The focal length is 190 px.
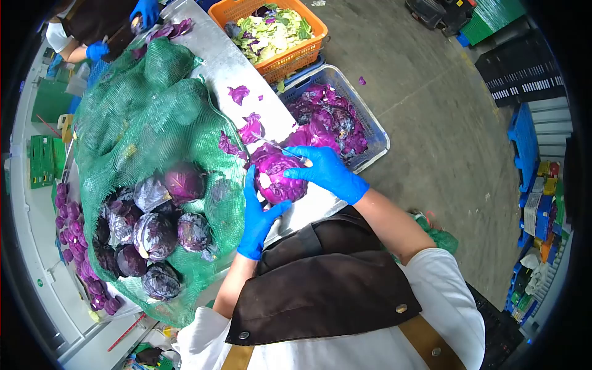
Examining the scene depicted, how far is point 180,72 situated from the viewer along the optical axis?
1.483 feet

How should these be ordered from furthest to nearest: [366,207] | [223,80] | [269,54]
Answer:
[269,54] > [223,80] > [366,207]

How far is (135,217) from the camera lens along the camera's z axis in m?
0.399

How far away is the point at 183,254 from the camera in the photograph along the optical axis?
529 mm

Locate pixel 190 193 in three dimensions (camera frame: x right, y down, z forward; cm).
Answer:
(-25.6, 3.4, 44.6)

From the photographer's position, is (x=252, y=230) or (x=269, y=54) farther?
(x=269, y=54)

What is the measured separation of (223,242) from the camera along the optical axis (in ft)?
1.589

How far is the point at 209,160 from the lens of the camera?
1.553 ft

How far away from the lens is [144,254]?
0.345 metres

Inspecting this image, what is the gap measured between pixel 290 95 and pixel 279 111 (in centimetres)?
63.5

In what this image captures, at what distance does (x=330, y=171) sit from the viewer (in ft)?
1.156

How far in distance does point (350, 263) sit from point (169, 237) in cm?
42.2

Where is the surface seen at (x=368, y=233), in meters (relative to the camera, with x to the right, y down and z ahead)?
(0.175, 0.117, 0.383)

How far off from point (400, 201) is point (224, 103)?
1.301 metres

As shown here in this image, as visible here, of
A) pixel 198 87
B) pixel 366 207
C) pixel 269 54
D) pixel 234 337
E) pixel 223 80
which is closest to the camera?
pixel 234 337

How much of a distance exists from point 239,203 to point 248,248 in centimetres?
16.2

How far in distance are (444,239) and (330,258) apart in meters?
1.002

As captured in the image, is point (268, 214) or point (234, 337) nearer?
point (234, 337)

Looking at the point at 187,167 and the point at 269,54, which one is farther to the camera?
the point at 269,54

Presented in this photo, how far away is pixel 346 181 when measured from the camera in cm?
35.0

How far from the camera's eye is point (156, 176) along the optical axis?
455mm

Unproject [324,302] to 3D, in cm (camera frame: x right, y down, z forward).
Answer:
(4.2, 14.7, 19.4)

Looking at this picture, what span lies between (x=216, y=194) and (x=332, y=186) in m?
0.314
